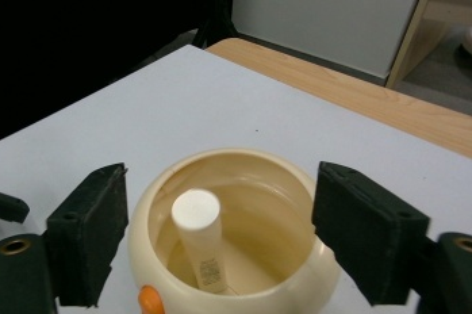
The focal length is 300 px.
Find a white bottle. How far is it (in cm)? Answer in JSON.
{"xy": [196, 205], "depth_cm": 15.1}
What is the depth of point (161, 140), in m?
0.33
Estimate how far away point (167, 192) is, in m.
0.16
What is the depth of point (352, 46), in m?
1.28
